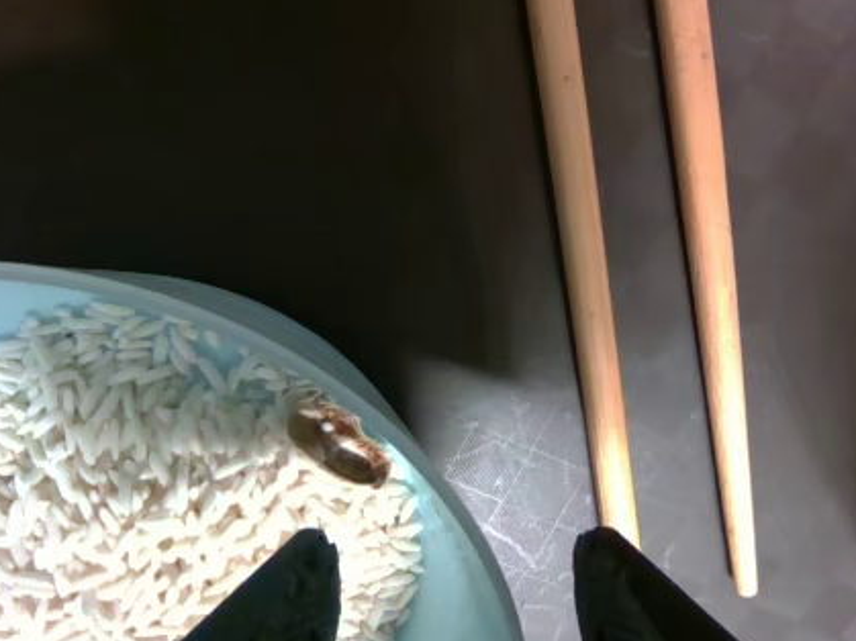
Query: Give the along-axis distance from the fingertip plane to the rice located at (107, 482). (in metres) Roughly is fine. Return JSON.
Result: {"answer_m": 0.02}
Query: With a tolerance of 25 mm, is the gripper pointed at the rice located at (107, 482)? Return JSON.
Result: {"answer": false}
